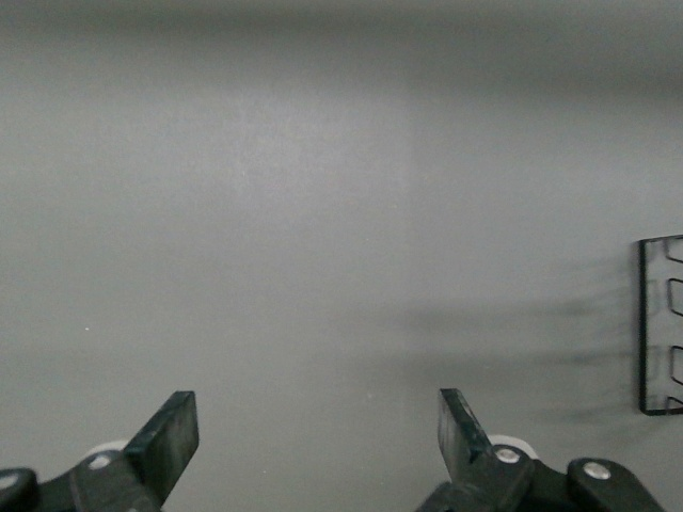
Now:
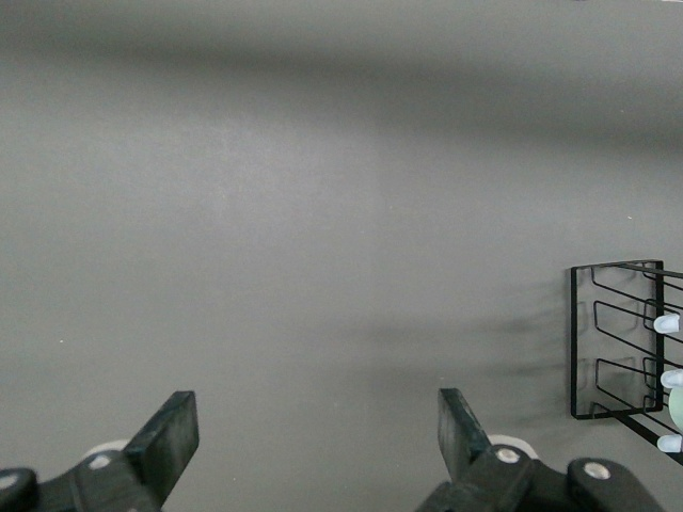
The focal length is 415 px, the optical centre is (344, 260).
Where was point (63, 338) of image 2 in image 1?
[86, 326]
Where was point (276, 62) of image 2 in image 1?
[295, 21]
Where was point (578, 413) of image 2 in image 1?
[649, 408]
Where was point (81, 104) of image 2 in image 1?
[93, 80]
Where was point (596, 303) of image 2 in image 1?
[670, 281]
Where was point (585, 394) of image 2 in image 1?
[657, 386]
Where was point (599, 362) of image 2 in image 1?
[674, 349]
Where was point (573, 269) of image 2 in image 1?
[642, 242]
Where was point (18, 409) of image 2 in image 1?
[47, 398]
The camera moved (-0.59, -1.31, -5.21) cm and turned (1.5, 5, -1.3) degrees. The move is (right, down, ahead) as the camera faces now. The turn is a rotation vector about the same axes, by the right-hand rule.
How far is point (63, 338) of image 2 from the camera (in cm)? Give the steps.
Same point in image 1: (86, 326)
Lens distortion: small
Corrected for the turn = (86, 326) rotated by (-1.5, -5, 1.3) degrees = (30, 335)
Shift in x = 30 − 63 = -33 px
Pixels from centre = 30 − 344 = -314 px
Depth = (focal length × move right − pixels from centre × move ahead) / shift = (415 × (-0.59) − (-314) × (-5.21)) / (-33) = (-244.85 − 1635.94) / (-33) = -1880.79 / (-33) = 57.0 cm
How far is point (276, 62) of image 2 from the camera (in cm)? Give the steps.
Same point in image 1: (295, 21)
Lens distortion: small
Corrected for the turn = (295, 21) rotated by (-1.5, -5, 1.3) degrees = (264, 31)
Shift in y = 31 − 62 = -31 px
Pixels from centre = 31 − 260 = -229 px
Depth = (focal length × move down − pixels from centre × move ahead) / shift = (415 × (-1.31) − (-229) × (-5.21)) / (-31) = (-543.65 − 1193.09) / (-31) = -1736.74 / (-31) = 56.0 cm
